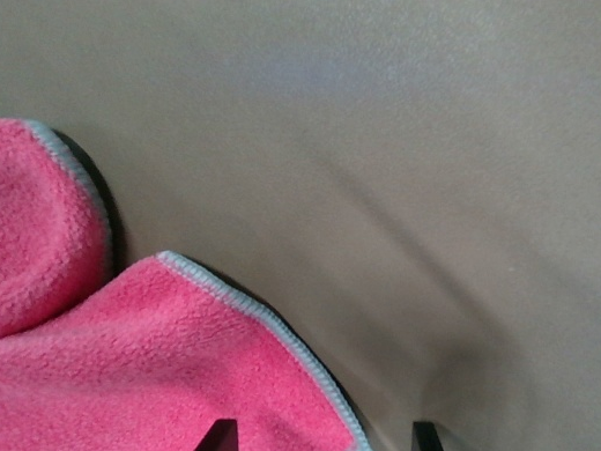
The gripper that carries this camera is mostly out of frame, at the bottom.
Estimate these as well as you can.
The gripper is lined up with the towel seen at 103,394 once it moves 8.8 centimeters left and 1.3 centimeters up.
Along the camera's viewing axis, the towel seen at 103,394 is 17.3 centimeters out.
